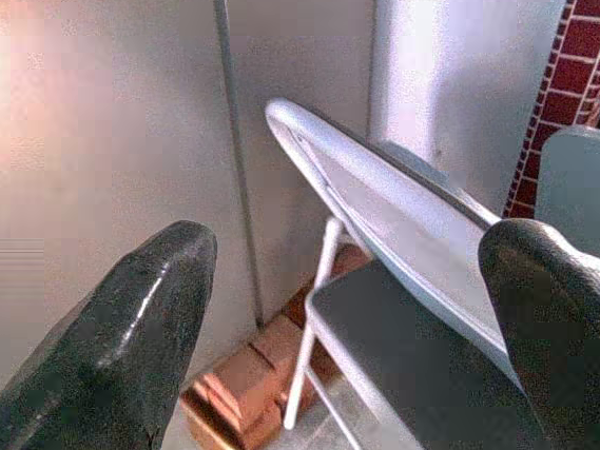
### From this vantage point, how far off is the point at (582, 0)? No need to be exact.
Maybe 52 cm.

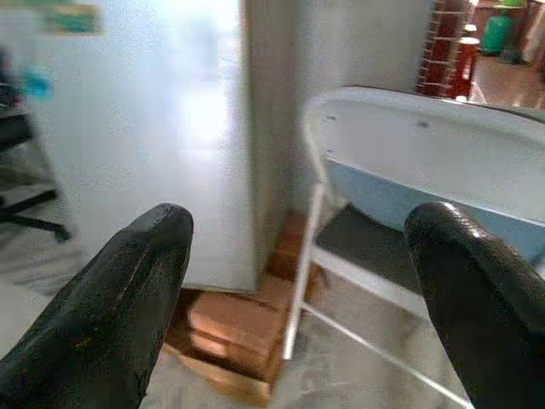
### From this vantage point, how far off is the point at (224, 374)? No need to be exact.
Maybe 78 cm.

